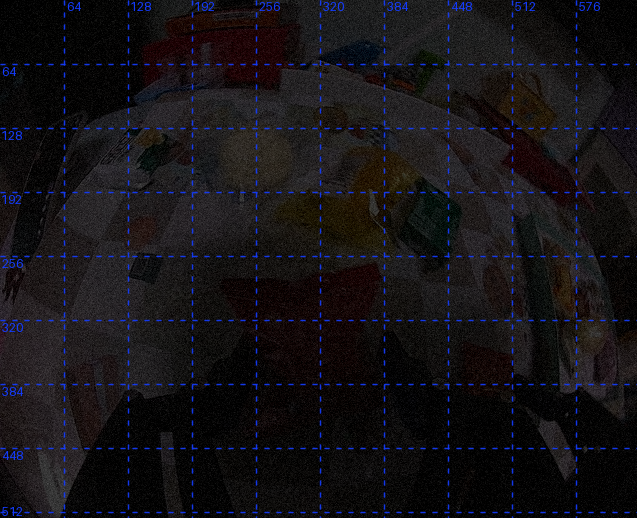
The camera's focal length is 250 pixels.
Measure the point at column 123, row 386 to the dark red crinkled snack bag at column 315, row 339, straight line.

12.1 cm.

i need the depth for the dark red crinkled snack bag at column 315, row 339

9.2 cm.

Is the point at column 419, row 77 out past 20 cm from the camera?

Yes.

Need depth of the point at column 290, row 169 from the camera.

17.3 cm.

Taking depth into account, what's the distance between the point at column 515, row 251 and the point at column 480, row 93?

57.5 cm.

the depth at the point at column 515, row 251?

21.3 cm.

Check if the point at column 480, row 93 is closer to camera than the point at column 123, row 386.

No.

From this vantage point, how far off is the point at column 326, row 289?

10.1 cm.

